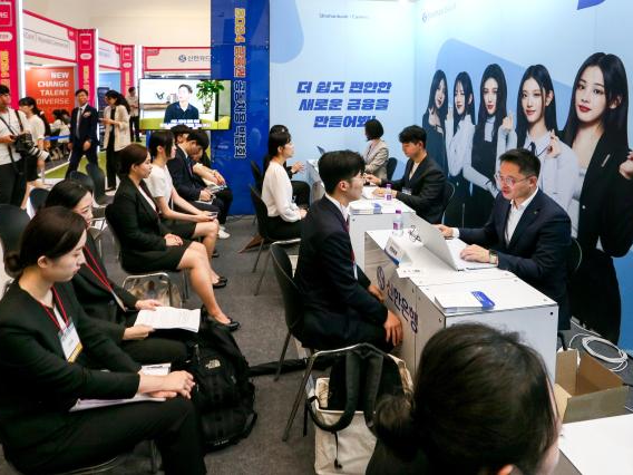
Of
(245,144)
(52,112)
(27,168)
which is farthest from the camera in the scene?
(52,112)

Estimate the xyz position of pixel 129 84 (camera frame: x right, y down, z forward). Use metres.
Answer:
(-5.30, -4.35, 14.86)

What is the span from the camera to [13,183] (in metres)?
5.48

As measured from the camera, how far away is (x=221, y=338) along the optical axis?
2.50 m

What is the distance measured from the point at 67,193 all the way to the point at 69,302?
3.00 ft

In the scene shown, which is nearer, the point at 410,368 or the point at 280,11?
the point at 410,368

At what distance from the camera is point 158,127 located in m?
7.73

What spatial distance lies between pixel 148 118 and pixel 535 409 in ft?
25.4

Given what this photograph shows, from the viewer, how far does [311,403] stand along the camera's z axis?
208cm

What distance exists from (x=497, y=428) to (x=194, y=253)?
279 cm

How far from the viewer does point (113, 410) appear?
167 cm

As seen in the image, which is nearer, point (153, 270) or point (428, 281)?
point (428, 281)

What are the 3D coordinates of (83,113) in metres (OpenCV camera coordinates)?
(-3.41, -1.82, 7.64)

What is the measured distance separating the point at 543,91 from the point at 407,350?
269cm

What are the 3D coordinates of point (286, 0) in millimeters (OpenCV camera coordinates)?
(-358, -2865, 6376)

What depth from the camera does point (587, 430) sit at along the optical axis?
1274 millimetres

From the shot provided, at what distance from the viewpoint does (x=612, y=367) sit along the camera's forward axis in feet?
10.2

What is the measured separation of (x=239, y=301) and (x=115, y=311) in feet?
5.32

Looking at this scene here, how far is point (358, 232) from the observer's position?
3.88 meters

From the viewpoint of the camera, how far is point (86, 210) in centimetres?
265

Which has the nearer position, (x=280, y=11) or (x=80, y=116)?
(x=280, y=11)

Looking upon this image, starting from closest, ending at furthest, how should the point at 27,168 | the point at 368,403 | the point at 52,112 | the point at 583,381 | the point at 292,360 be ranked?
the point at 368,403 < the point at 583,381 < the point at 292,360 < the point at 27,168 < the point at 52,112

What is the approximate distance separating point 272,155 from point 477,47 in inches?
90.1
